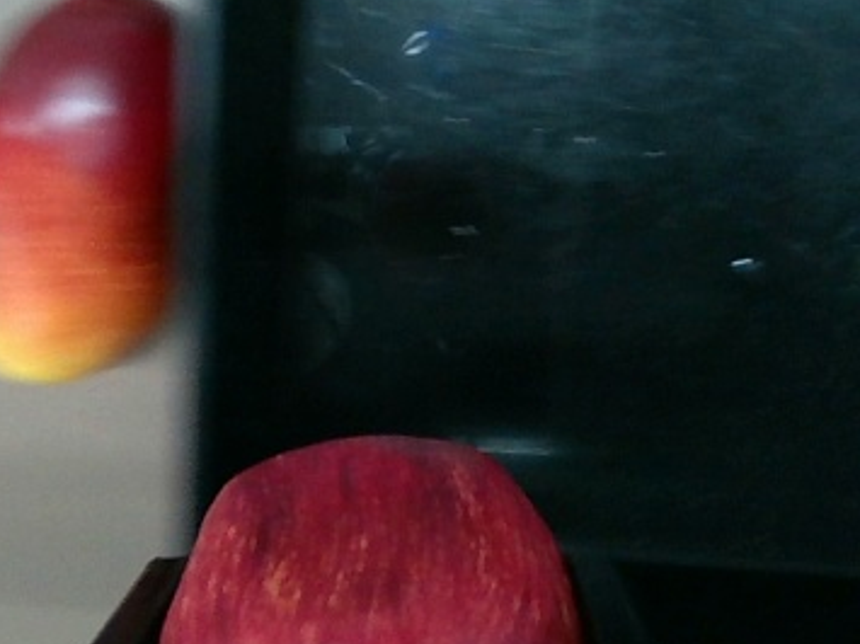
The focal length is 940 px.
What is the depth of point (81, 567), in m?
0.339
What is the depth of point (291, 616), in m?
0.116
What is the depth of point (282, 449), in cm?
32.6
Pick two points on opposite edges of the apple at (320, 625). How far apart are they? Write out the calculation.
True size ~ 5.7 cm
Edge pixels: (163, 625), (580, 625)
Apparent size = 580 - 163 = 417 px
